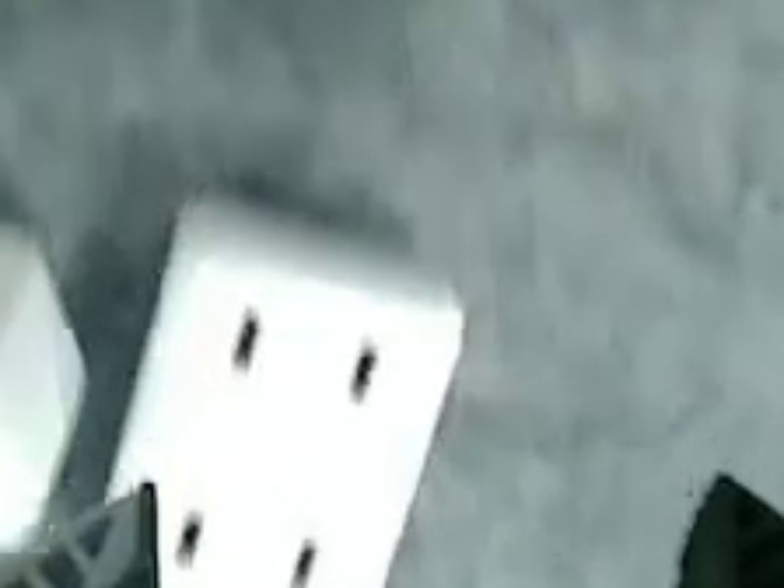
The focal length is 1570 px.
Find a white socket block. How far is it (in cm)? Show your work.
Pixel: (278, 463)
Endpoints: (121, 451), (402, 523)
Apparent span = √((402 - 121)² + (523 - 451)²) = 290 px
True span ≈ 3.0 cm
Distance from the camera = focal length · true span / apparent span = 1570 · 3.0 / 290 = 16.2 cm
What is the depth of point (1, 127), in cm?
16.9
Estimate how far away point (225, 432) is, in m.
0.160
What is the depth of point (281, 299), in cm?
15.7
